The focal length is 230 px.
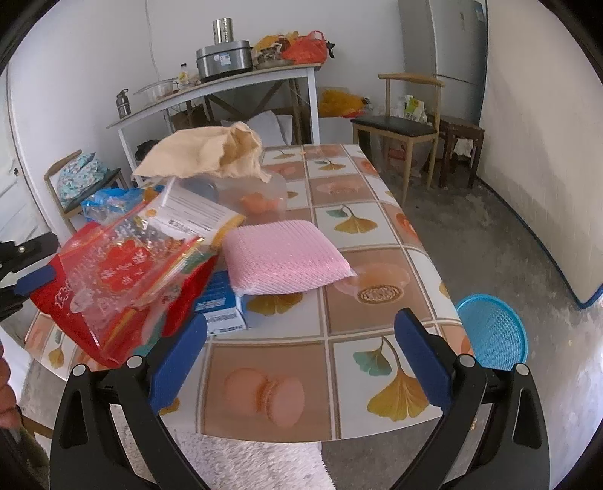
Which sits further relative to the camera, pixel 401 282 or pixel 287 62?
pixel 287 62

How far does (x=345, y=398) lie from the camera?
0.13m

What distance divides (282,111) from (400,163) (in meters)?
0.98

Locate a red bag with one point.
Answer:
[75,328]

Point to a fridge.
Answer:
(449, 42)

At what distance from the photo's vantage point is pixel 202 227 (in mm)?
233

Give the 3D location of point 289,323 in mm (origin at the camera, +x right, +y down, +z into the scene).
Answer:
(-8, 61, 184)

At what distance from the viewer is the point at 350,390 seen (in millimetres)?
136

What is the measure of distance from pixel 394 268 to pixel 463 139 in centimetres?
138.9

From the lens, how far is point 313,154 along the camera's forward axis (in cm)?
49.5

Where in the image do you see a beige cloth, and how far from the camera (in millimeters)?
(204,155), 208 millimeters

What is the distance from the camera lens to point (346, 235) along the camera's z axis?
0.27 meters

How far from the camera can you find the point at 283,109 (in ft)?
5.29

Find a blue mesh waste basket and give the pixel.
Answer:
(494, 332)

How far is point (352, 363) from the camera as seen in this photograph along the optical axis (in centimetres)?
15.2

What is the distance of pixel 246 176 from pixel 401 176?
4.801ft

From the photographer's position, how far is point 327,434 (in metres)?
0.12

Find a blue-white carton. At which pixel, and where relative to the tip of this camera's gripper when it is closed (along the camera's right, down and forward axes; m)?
(222, 302), offset (-0.058, 0.003, 0.037)

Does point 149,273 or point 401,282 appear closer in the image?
point 149,273

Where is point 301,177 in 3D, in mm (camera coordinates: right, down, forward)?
(5, -129, 403)

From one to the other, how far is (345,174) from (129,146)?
1337 millimetres

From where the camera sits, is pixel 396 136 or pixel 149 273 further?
pixel 396 136

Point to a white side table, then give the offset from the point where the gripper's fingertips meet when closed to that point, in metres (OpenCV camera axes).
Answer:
[226, 87], offset (-0.323, -0.761, 0.685)
